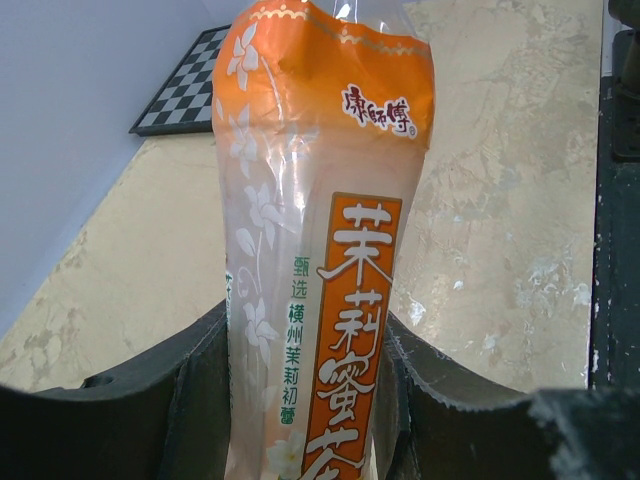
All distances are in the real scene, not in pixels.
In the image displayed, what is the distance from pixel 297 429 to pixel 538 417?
72 mm

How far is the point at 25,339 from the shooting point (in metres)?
0.535

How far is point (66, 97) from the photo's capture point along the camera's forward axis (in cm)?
62.5

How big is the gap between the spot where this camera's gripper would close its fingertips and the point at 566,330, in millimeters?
272

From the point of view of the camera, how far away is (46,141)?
1.989 feet

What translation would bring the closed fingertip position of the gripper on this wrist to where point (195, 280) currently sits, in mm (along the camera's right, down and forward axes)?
(-156, 22, 339)

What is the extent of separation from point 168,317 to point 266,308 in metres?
0.421

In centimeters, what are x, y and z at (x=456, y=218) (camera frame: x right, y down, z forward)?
(13.7, -2.6, 40.9)

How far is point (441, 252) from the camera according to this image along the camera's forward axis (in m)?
0.395

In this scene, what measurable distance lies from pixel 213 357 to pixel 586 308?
0.333 metres

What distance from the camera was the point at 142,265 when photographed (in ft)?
1.752

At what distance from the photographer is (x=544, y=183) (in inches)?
15.64

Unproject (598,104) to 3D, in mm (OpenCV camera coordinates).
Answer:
(302, -154, 427)

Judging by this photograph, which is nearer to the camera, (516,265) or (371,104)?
(371,104)

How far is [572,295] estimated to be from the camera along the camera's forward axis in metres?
0.332

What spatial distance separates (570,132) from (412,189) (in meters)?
0.416

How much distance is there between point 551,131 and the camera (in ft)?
1.405

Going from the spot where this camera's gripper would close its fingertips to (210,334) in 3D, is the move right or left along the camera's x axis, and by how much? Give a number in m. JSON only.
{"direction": "left", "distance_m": 0.023}

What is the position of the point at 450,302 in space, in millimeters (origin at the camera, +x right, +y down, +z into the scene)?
(116, 56, 364)

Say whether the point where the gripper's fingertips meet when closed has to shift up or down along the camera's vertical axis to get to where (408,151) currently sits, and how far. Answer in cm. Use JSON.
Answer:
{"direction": "up", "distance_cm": 4.7}

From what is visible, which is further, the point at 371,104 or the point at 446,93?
the point at 446,93

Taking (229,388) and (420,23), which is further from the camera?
(420,23)

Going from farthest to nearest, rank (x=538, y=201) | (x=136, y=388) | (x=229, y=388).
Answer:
(x=538, y=201), (x=229, y=388), (x=136, y=388)

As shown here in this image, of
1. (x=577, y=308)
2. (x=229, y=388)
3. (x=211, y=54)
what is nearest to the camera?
(x=229, y=388)

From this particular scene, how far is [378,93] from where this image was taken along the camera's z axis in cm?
9.3

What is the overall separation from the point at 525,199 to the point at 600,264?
93 mm

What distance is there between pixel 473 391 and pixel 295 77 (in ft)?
0.236
